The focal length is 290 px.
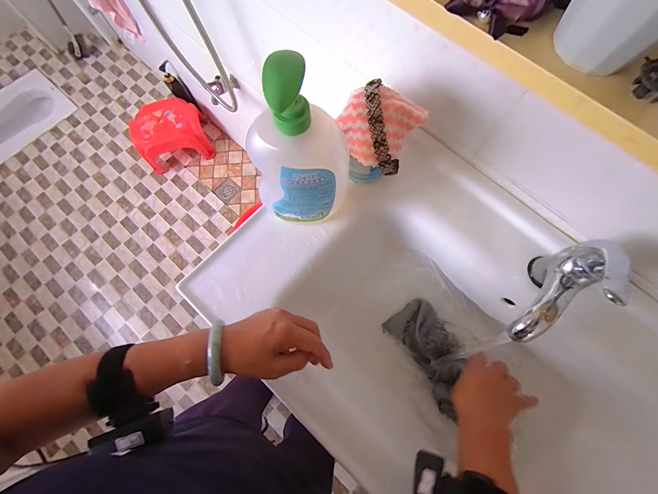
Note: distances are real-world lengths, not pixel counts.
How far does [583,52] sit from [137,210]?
1.681 metres

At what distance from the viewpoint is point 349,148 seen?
40.1 centimetres

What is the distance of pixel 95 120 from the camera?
170.3 cm

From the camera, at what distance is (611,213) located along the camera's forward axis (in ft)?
1.285

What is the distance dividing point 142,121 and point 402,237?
1.449m

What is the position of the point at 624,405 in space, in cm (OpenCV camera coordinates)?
(44.3, 23.8, 44.2)

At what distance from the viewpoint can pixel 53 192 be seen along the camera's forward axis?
5.129 ft

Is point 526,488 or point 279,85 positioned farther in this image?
point 526,488

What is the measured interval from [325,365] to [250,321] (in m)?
0.105

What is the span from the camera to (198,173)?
152.2 cm

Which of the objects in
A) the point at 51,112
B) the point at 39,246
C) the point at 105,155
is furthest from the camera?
the point at 51,112

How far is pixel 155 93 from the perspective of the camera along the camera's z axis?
1.752 meters

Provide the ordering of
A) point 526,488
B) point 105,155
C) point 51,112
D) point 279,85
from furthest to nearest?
point 51,112, point 105,155, point 526,488, point 279,85

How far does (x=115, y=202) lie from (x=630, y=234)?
1826mm

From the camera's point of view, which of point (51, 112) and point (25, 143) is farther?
point (51, 112)

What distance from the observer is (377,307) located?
1.835 ft

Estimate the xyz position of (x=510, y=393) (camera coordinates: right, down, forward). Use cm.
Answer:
(26.8, 21.7, 43.6)

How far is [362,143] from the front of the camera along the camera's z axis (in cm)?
38.5

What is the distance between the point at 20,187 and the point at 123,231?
0.760 metres

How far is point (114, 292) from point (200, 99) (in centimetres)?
104.8

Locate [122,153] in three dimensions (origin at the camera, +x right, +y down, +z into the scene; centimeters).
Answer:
(-110.8, -50.2, 158.0)

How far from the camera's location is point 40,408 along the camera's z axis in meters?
0.259

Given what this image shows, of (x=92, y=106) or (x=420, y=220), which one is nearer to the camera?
(x=420, y=220)
